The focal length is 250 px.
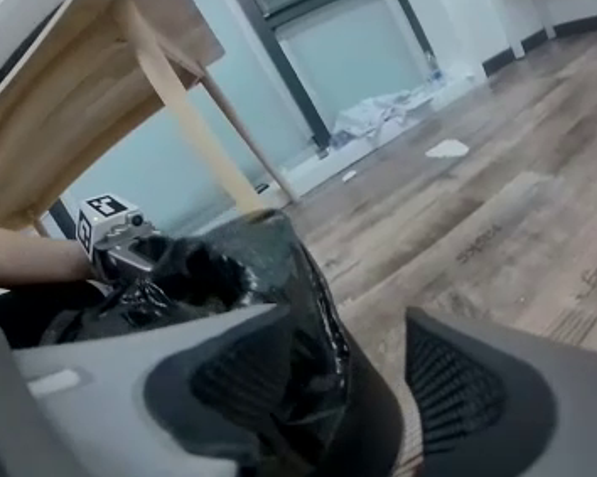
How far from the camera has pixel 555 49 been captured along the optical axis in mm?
759

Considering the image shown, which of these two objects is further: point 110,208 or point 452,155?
point 452,155

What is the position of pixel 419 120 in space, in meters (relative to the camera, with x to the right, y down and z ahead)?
(0.615, -0.598, 1.107)

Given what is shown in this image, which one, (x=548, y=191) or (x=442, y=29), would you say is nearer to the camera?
(x=548, y=191)

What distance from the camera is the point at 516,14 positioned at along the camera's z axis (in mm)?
868

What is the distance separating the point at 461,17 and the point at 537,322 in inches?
63.76

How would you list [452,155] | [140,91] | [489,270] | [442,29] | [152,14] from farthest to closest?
1. [442,29]
2. [140,91]
3. [452,155]
4. [152,14]
5. [489,270]

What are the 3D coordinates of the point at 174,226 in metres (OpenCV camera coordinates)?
(-0.804, -0.055, 1.626)

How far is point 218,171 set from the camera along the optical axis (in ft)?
1.549

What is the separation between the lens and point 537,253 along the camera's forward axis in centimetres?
28.8

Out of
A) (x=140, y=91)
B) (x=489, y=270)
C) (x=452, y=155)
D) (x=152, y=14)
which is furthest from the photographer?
(x=140, y=91)

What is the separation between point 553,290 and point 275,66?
152.4 centimetres

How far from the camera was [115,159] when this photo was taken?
55.74 inches

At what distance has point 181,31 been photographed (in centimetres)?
57.2

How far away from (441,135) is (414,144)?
0.398 ft

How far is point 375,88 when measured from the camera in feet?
4.464

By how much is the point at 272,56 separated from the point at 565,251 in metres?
1.509

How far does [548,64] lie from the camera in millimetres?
680

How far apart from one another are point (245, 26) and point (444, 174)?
137.7cm

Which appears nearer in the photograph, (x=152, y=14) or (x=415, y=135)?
(x=152, y=14)

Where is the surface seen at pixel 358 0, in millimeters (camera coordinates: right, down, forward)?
(316, -1458, 1107)

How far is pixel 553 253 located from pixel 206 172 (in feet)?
5.314

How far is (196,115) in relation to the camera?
0.436 m
